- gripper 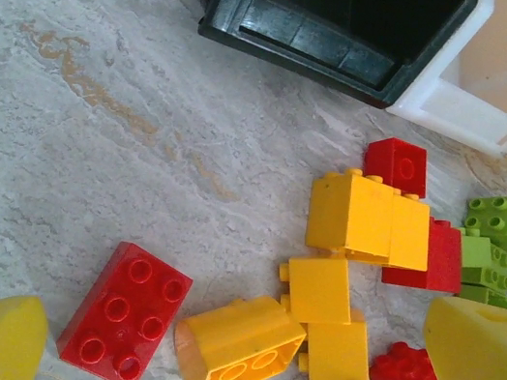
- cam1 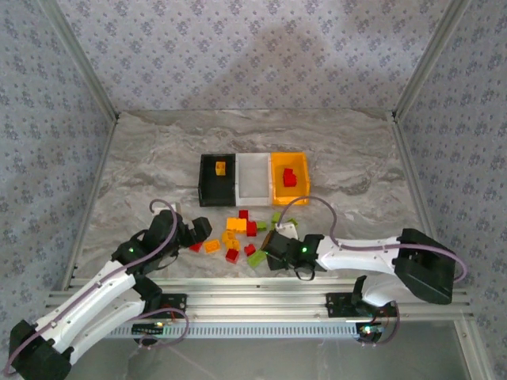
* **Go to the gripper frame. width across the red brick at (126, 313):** 3.5cm
